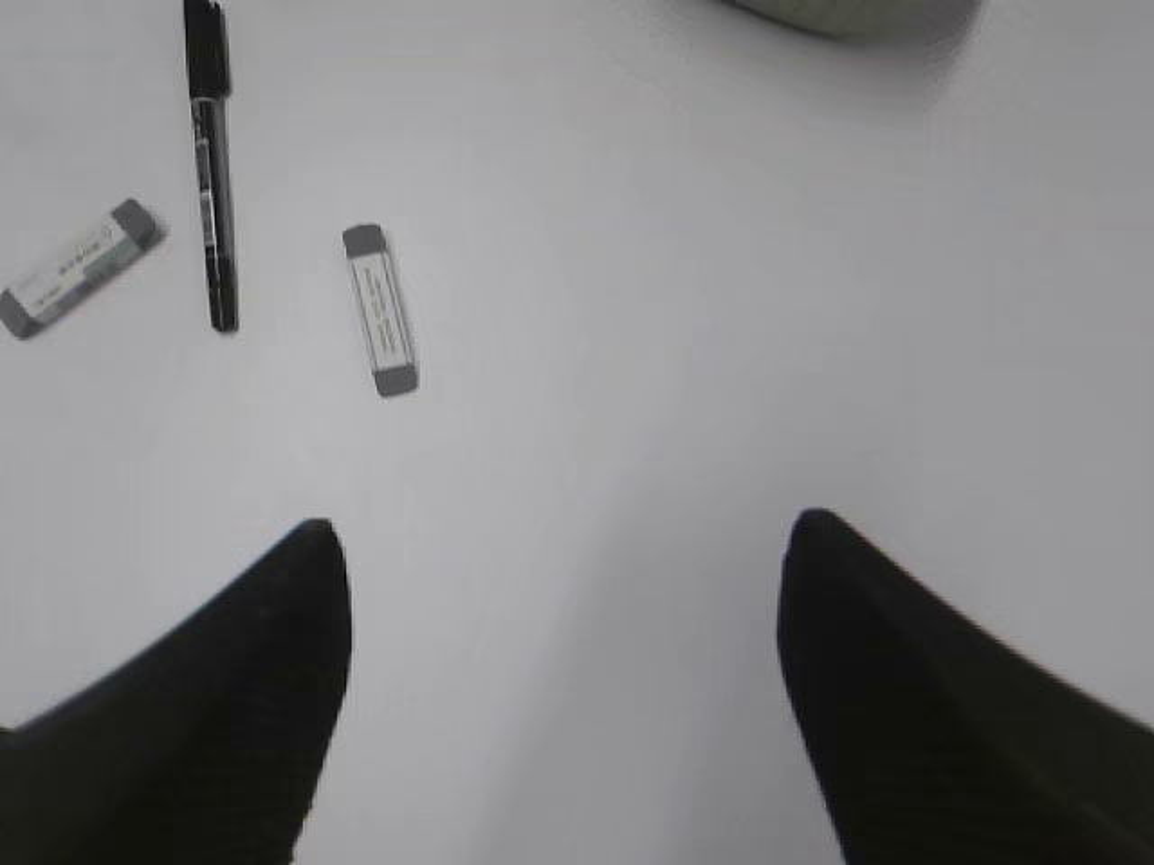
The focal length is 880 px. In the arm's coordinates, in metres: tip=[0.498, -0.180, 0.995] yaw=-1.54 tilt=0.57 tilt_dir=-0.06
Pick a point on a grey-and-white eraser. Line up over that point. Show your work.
Grey-and-white eraser: pixel (114, 242)
Where the gripper would land: (527, 549)
Error right in the picture ~ -0.151 m
Error up in the picture ~ 0.114 m
Picture right, in the arm's axes = (cos(yaw), sin(yaw)) = (cos(-1.54), sin(-1.54)) = (0.031, -1.000)
Picture up, in the arm's axes = (-sin(yaw), cos(yaw)) = (1.000, 0.031)
Move = error right * picture right + error up * picture up = -0.151 * (0.031, -1.000) + 0.114 * (1.000, 0.031) = (0.109, 0.155) m
Goal = tip + move = (0.498, -0.180) + (0.109, 0.155) = (0.607, -0.025) m
Distance to move = sqrt(0.109**2 + 0.155**2) = 0.189 m
Lined up before moving (within 0.02 m)? 0.189 >= 0.02, so no
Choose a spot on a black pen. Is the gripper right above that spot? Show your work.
Black pen: pixel (206, 44)
Where the gripper would land: (527, 549)
Error right in the picture ~ -0.124 m
Error up in the picture ~ 0.196 m
Picture right, in the arm's axes = (cos(yaw), sin(yaw)) = (cos(-1.54), sin(-1.54)) = (0.031, -1.000)
Picture up, in the arm's axes = (-sin(yaw), cos(yaw)) = (1.000, 0.031)
Move = error right * picture right + error up * picture up = -0.124 * (0.031, -1.000) + 0.196 * (1.000, 0.031) = (0.192, 0.130) m
Goal = tip + move = (0.498, -0.180) + (0.192, 0.130) = (0.690, -0.050) m
Distance to move = sqrt(0.192**2 + 0.130**2) = 0.232 m
Lined up (within 0.02 m)? 0.232 >= 0.02, so no
